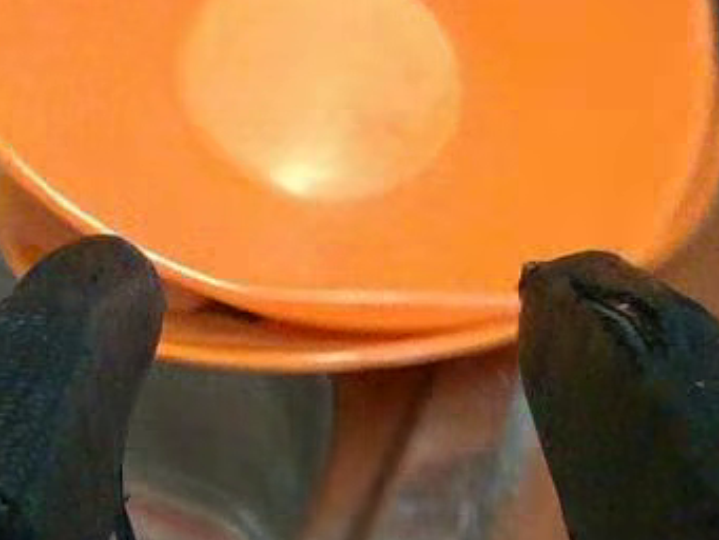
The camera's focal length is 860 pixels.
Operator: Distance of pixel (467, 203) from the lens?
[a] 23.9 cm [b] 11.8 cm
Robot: [a] 23.9 cm
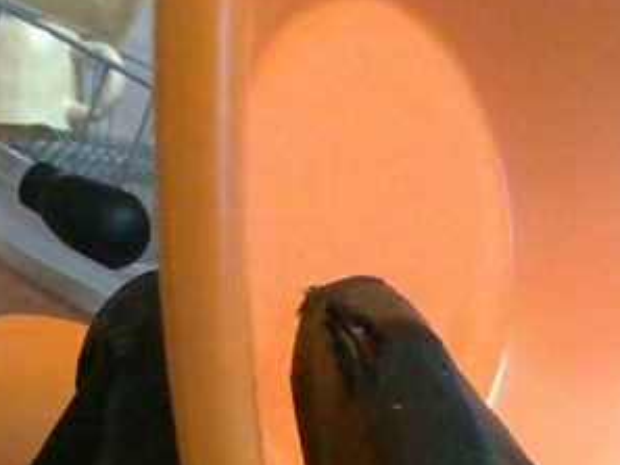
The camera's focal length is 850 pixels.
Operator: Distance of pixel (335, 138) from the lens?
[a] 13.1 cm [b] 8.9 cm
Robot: [a] 13.1 cm
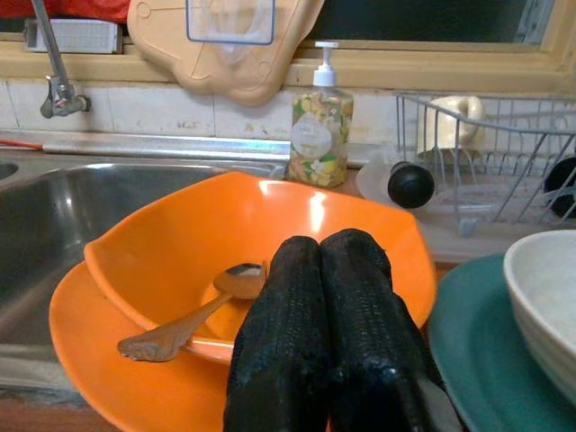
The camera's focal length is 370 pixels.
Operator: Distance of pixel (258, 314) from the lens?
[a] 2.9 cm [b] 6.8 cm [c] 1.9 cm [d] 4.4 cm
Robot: [b] 6.8 cm
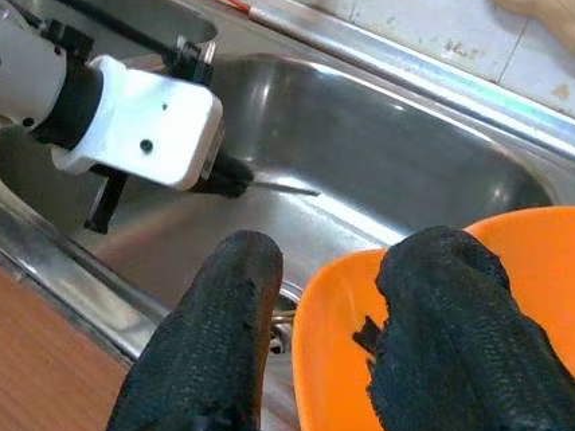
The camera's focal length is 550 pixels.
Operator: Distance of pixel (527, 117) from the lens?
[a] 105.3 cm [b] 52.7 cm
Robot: [b] 52.7 cm
